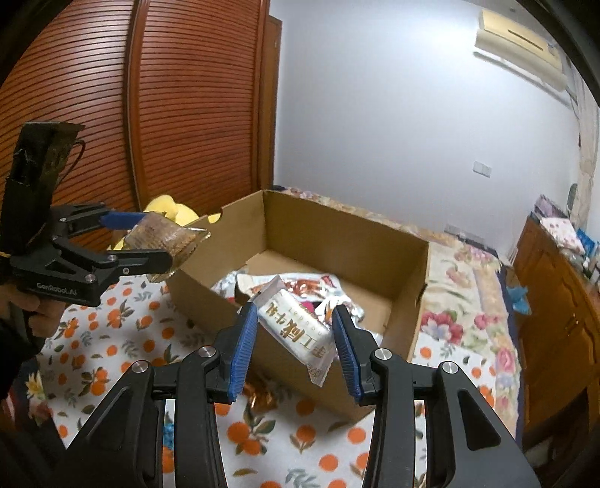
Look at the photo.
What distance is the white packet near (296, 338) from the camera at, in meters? 0.110 m, roughly.
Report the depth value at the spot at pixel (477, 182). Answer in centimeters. Looks like 137.0 cm.
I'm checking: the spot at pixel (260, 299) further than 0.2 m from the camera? No.
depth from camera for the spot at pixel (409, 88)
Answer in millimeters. Estimated at 1310 mm.
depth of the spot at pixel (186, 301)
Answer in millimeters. Approximately 262 mm.
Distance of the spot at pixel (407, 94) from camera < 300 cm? Yes.
